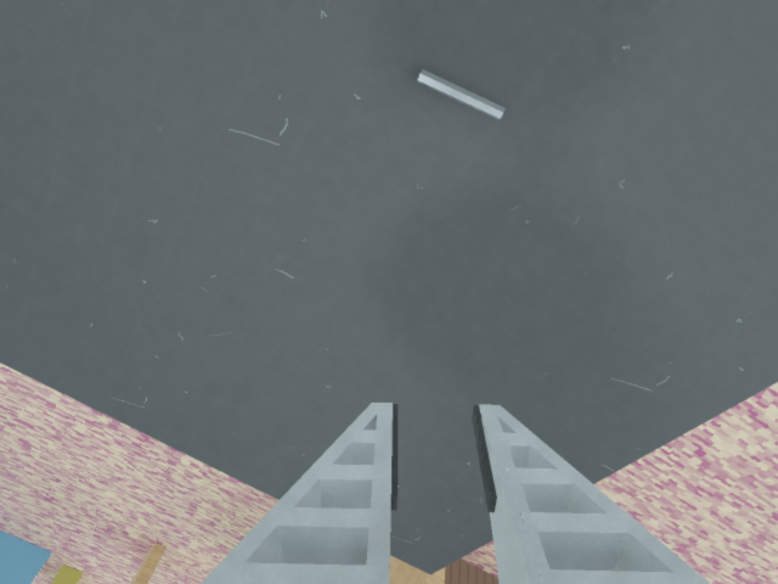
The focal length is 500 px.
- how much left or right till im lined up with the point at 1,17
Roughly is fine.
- Left: 16 cm
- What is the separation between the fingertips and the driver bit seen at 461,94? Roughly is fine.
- 11 cm
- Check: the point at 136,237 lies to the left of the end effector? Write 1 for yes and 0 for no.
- 1
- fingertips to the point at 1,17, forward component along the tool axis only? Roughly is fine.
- 12 cm
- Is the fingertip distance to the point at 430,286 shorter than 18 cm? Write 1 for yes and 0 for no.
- 1
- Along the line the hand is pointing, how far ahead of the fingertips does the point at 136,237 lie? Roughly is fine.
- 13 cm
